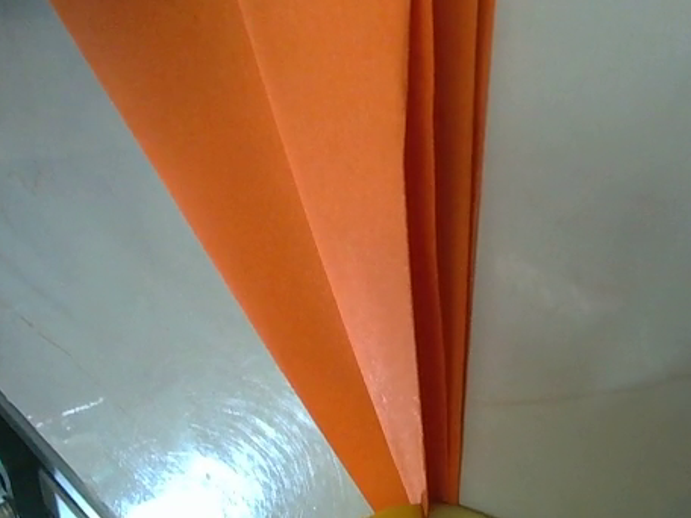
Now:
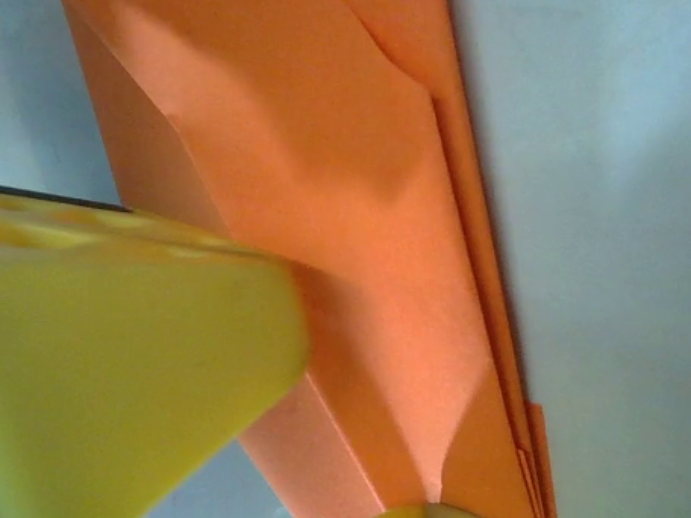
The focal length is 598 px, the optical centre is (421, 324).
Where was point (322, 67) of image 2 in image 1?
out of view
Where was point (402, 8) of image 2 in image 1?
out of view
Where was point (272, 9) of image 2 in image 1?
out of view
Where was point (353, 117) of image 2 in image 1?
out of view
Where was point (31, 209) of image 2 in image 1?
out of view
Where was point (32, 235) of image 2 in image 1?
out of view
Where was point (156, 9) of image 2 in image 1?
out of view
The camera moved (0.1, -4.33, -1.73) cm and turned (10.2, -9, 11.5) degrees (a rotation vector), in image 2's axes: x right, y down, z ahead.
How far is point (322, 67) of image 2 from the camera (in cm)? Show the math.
Match in image 1: out of view, so can't triangulate
Estimated depth ≈ 7.5 cm
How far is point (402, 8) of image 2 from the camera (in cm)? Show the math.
Match in image 1: out of view, so can't triangulate
Estimated depth ≈ 6.5 cm
